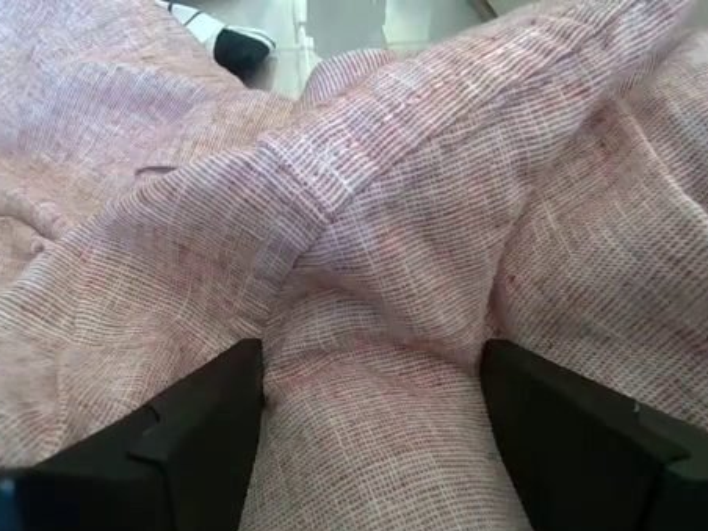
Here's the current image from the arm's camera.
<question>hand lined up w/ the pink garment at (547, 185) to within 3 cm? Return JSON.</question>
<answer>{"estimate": false}</answer>
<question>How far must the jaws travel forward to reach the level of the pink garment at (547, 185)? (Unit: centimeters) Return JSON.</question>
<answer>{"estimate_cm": 1.1}</answer>
